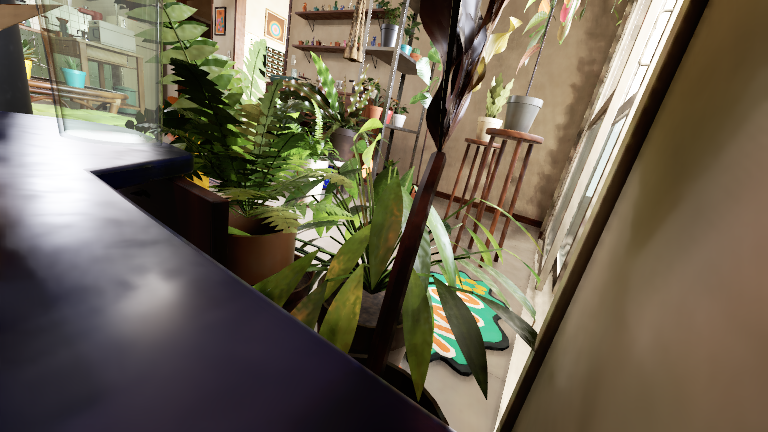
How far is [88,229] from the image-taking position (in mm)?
106

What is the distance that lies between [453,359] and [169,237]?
720mm

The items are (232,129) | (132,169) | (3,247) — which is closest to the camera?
(3,247)

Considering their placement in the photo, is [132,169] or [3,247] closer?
[3,247]

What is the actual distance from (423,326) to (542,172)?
245.3 centimetres

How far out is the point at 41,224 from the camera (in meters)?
0.10

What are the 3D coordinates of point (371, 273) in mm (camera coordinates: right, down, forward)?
(-12, 57, 275)

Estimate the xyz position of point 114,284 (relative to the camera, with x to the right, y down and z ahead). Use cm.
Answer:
(-7.9, 2.0, 8.1)

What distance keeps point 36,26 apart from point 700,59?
7.46 meters

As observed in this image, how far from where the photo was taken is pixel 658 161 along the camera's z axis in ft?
0.67

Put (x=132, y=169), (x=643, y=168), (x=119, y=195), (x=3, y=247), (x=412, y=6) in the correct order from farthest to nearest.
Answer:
(x=412, y=6), (x=643, y=168), (x=132, y=169), (x=119, y=195), (x=3, y=247)

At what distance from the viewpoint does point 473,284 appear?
1088mm

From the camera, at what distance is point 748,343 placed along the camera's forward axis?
3.12 inches

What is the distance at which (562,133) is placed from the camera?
2.19 metres

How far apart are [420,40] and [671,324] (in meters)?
3.10

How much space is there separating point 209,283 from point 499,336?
88.3cm

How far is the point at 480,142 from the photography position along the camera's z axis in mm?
1681

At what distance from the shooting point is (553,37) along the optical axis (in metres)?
2.13

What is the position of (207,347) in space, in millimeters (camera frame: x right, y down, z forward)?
(-43, 32, 67)

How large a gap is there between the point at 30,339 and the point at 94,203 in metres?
0.10

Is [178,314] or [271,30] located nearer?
[178,314]

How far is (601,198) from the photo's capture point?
28.9cm

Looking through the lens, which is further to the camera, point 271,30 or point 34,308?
point 271,30
